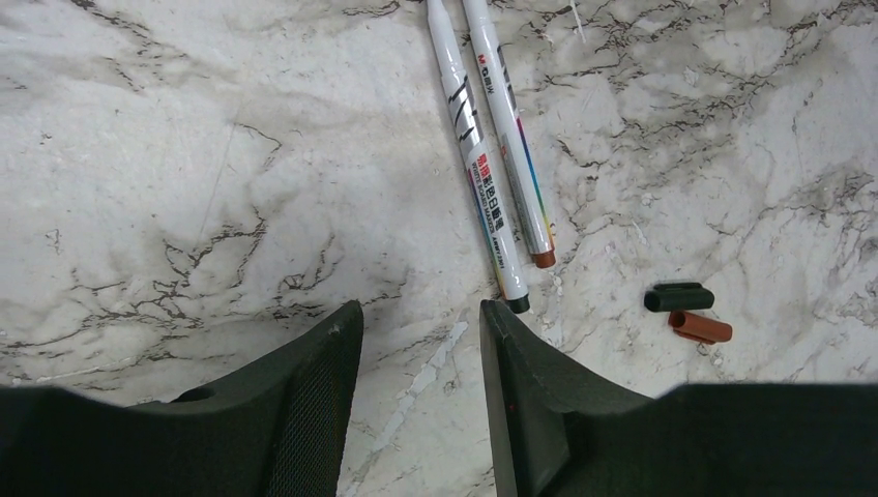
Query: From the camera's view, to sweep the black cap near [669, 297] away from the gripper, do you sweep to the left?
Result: No
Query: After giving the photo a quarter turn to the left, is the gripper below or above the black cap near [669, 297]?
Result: Below
